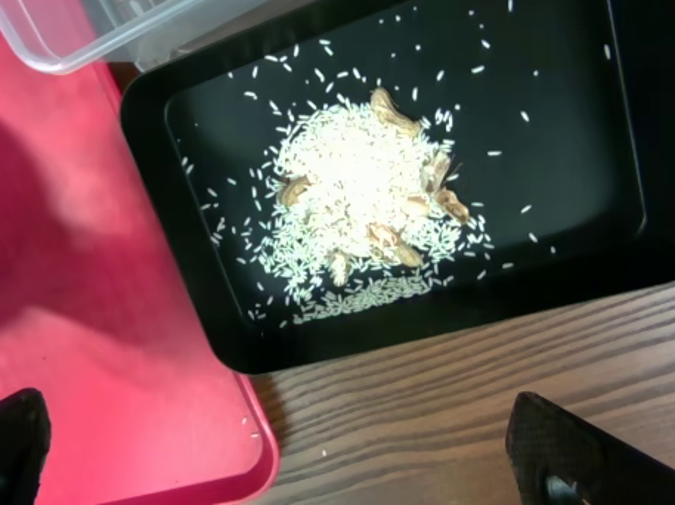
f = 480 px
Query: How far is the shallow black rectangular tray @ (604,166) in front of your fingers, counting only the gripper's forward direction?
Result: 7.2 inches
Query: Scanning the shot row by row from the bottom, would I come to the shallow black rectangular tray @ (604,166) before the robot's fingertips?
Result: No
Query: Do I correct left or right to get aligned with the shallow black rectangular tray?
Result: Right
